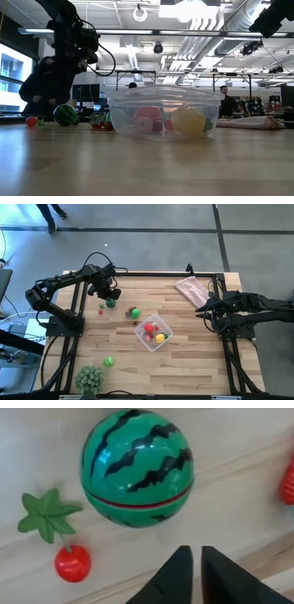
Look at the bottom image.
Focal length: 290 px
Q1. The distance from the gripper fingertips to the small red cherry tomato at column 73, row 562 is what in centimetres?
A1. approx. 11.4 centimeters

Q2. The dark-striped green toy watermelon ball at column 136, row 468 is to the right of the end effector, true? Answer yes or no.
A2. no

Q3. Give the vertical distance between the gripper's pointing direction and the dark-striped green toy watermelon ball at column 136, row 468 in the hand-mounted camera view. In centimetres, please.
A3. 2.9 centimeters up

